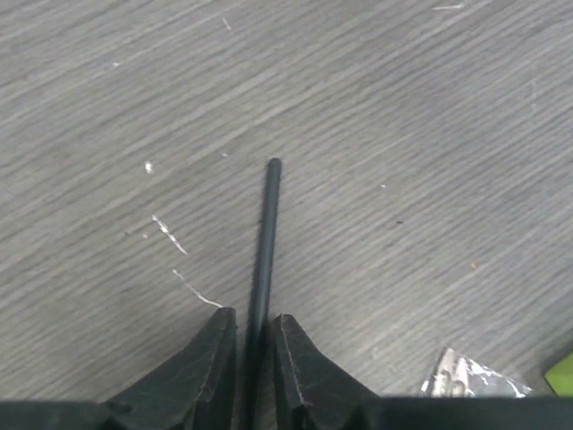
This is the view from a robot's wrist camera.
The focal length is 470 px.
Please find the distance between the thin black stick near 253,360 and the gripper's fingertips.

0.011 metres.

